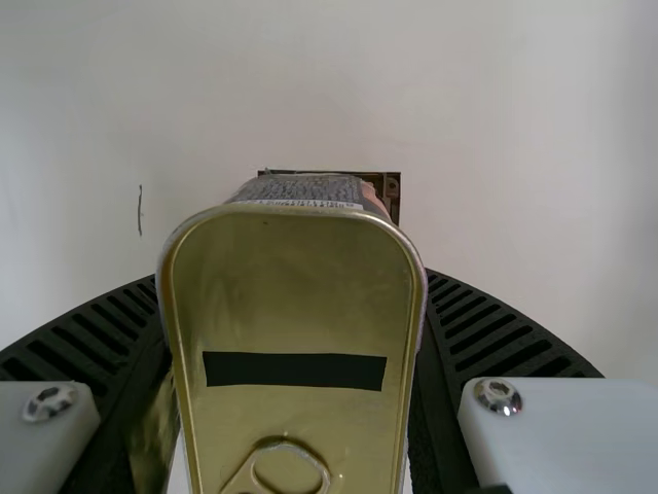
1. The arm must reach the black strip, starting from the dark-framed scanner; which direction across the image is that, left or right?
left
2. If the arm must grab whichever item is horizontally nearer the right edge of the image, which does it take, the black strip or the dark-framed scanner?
the dark-framed scanner
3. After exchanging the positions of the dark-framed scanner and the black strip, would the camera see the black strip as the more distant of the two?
yes
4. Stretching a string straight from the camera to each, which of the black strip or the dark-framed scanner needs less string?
the black strip
